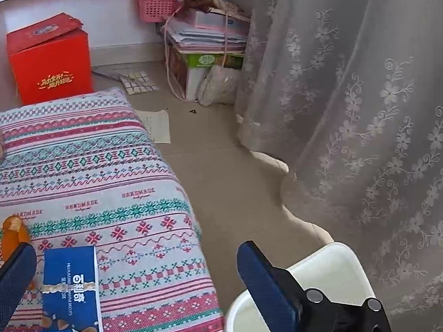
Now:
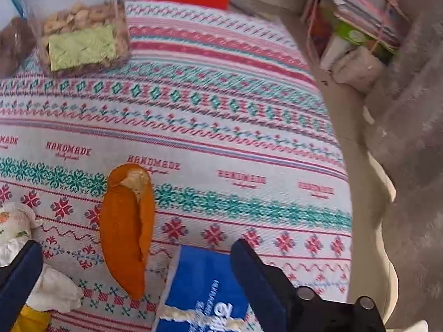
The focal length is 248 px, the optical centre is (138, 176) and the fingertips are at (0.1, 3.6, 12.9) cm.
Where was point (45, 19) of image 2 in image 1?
out of view
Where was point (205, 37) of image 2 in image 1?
[52, 124]
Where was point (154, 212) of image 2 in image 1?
[30, 240]
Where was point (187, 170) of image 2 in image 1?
[46, 212]
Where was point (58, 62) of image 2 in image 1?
out of view
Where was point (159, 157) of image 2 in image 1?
[30, 209]
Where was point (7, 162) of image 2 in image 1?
out of view
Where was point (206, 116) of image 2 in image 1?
[53, 177]
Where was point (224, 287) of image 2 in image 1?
[76, 265]
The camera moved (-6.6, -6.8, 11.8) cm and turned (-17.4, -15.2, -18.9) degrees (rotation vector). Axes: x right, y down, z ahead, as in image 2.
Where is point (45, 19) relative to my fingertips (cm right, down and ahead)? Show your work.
In image 1: out of view, so can't triangulate
Estimated depth ~ 16.8 cm
Right of the camera ~ -7.8 cm
Down from the camera ~ -13.3 cm
Offset = (right, down, depth) - fingertips = (-7.8, -13.3, 16.8) - (0.1, 3.6, 12.9) = (-7.9, -16.9, 3.9) cm
Would the fingertips close on that exact spot? no
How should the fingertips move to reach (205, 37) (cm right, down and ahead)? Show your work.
In image 1: (52, 124)
Lens distortion: too large to triangulate
Estimated depth ~ 24.5 cm
Right of the camera ~ 7.7 cm
Down from the camera ~ -16.0 cm
Offset = (right, down, depth) - fingertips = (7.7, -16.0, 24.5) - (0.1, 3.6, 12.9) = (7.6, -19.6, 11.6) cm
Would the fingertips close on that exact spot? no
